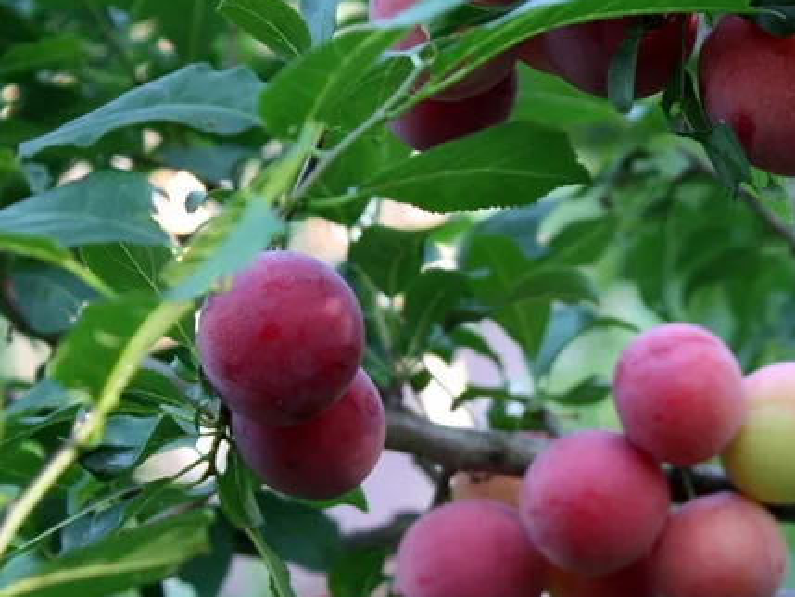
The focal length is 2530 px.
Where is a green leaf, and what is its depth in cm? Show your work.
Pixel: (165, 108)
Endpoints: (21, 143), (260, 86)
Size in pixels = √((260 − 21)² + (143 − 86)²) = 246 px
Real size ≈ 5.0 cm
Depth = focal length × real size / size in pixels = 2530 × 5.0 / 246 = 51.4 cm
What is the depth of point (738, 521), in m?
0.657
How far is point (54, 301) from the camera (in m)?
0.680
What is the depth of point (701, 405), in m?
0.651
